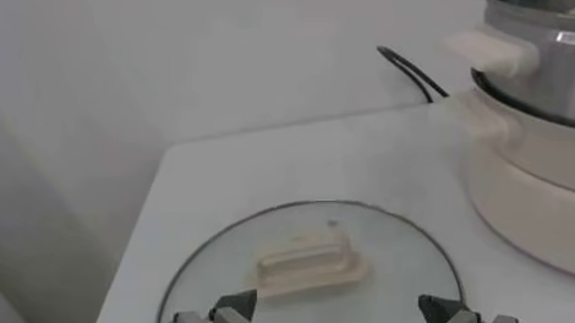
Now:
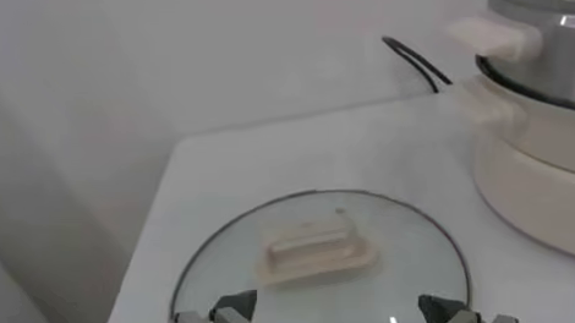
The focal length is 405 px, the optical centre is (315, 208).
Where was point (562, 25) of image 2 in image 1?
[558, 41]
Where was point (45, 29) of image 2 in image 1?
[36, 32]
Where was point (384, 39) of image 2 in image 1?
[380, 49]
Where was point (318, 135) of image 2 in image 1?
[312, 144]
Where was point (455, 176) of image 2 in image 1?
[449, 189]
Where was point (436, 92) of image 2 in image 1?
[430, 102]
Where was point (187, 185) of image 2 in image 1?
[178, 193]
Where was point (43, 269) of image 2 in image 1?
[28, 276]
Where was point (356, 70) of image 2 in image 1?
[351, 80]
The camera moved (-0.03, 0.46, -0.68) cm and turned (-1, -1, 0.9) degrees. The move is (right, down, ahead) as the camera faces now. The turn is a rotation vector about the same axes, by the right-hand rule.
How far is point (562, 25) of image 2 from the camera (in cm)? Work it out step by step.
Match in image 1: (558, 41)
Lens distortion: small
Without the rotation = (558, 41) rotated by (1, 1, -0.9) degrees = (567, 27)
Shift in x = 567 - 562 = 5 px, too small to triangulate
Depth by eye ~ 27.4 cm
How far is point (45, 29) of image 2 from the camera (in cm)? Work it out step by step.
Match in image 1: (36, 32)
Lens distortion: small
Without the rotation = (36, 32) rotated by (1, 1, -0.9) degrees = (41, 30)
Shift in x = 41 - 45 = -4 px, too small to triangulate
Depth by eye ~ 53.2 cm
